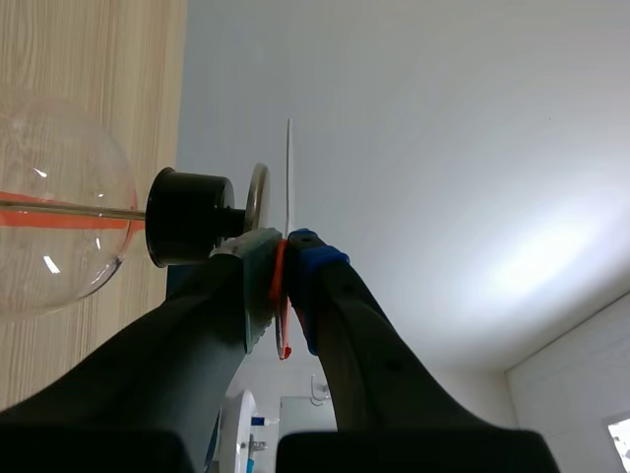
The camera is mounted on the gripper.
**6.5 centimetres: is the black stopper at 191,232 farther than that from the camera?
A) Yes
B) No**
A

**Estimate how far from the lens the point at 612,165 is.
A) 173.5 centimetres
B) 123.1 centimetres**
B

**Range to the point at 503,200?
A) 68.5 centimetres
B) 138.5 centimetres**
B

